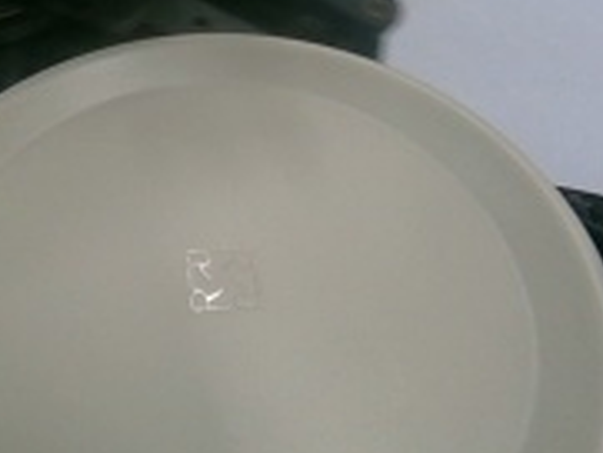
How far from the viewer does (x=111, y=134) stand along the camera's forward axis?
81mm

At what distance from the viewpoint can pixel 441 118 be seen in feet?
0.30

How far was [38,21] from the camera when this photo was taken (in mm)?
113

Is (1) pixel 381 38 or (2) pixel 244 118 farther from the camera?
(1) pixel 381 38

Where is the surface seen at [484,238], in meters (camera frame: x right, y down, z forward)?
(0.019, 0.001, 0.083)

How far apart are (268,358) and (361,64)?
1.62 inches

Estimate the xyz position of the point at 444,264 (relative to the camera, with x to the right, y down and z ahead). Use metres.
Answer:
(0.014, 0.004, 0.081)

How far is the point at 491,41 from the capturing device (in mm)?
378

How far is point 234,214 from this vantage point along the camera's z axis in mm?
79

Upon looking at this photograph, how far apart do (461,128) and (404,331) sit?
2.8cm

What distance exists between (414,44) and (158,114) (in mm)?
309

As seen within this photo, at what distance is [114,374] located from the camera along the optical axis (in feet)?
0.22

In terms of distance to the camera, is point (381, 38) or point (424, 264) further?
point (381, 38)

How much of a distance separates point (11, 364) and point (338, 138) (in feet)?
0.15

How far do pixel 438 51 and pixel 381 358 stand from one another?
1.051 feet

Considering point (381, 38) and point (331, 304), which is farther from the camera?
point (381, 38)

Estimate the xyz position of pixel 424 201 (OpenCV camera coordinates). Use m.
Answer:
(0.013, -0.003, 0.085)

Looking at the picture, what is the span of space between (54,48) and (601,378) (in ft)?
0.30

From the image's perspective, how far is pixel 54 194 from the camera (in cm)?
7.6

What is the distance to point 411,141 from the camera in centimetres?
8.9

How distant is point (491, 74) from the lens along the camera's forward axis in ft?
1.19
